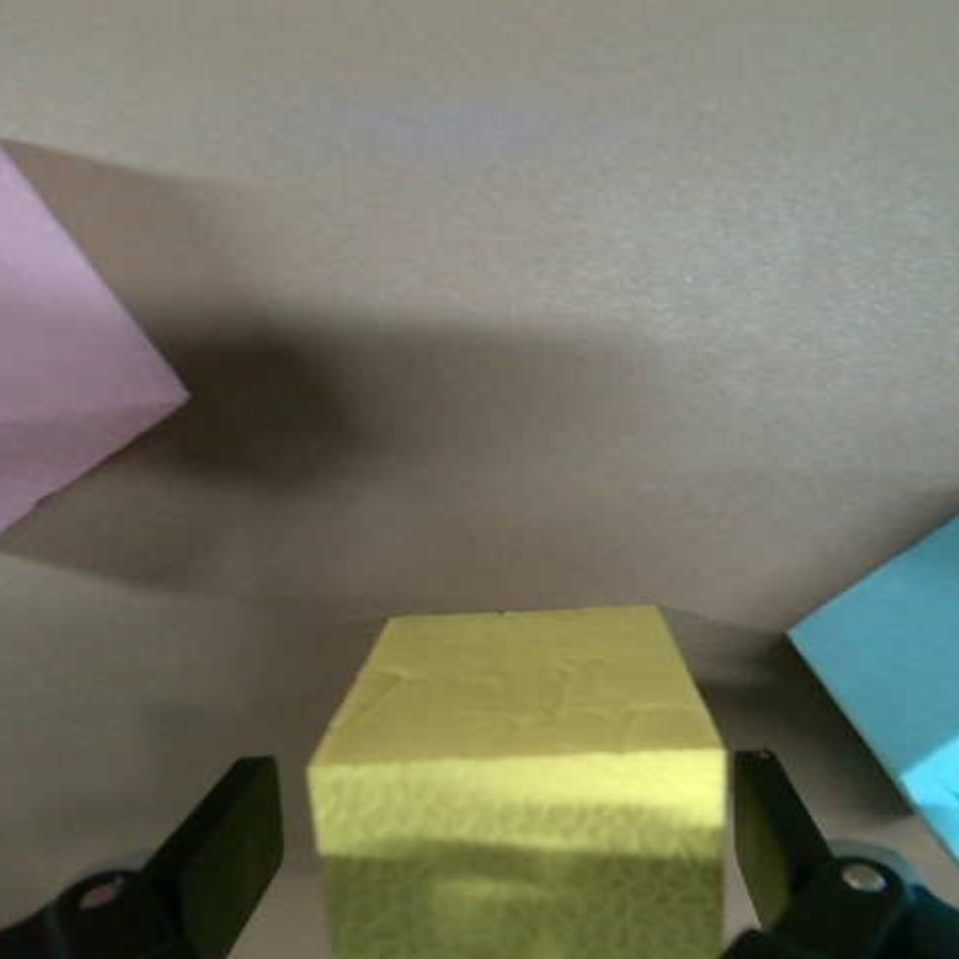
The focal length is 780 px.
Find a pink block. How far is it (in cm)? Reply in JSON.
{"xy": [38, 374], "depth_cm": 11.9}
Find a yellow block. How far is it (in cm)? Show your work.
Position in the image: (518, 770)
Edges: (310, 783), (724, 783)
Size in the image = 724 - 310 = 414 px
Actual size ≈ 5.8 cm
Distance = focal length × actual size / size in the image = 780 × 5.8 / 414 = 10.9 cm
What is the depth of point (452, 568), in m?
0.17
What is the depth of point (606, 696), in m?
0.13
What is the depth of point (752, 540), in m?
0.17
